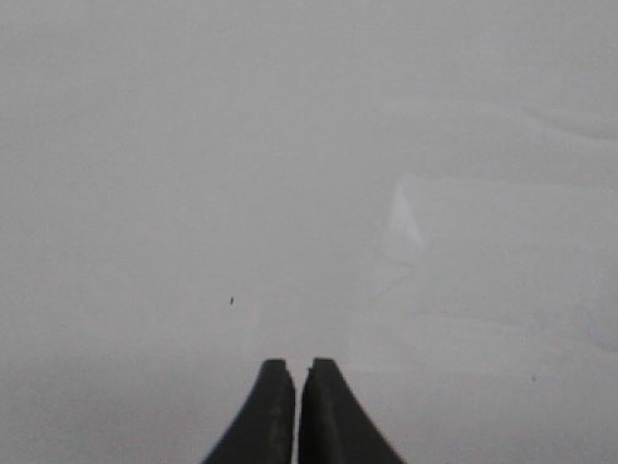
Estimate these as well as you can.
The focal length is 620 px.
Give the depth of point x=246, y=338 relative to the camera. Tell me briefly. Looking through the camera, point x=246, y=338 is about 9.3 in away.
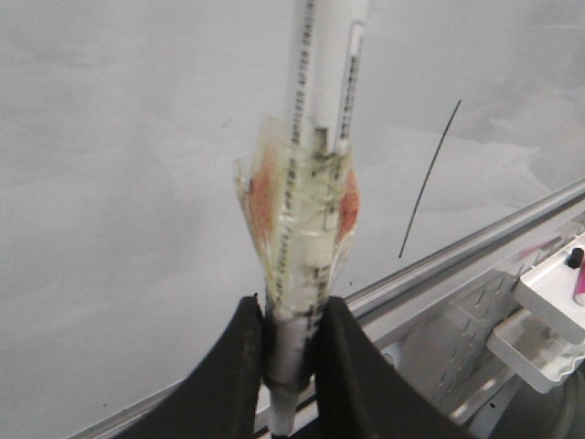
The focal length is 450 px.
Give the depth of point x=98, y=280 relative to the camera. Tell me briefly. Looking through the camera, point x=98, y=280 is about 5.9 in away.
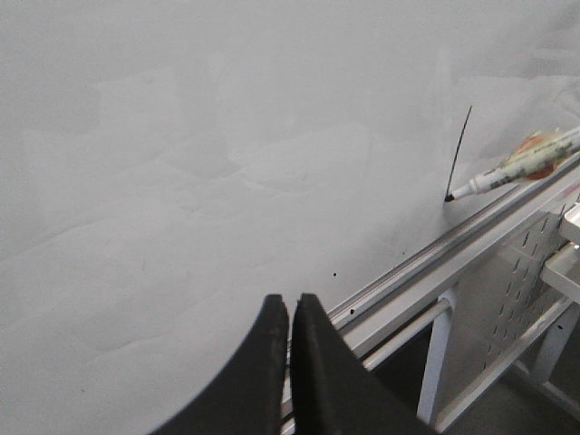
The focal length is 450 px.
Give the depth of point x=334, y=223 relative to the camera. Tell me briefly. Looking through the camera, point x=334, y=223 is about 10.7 in away.
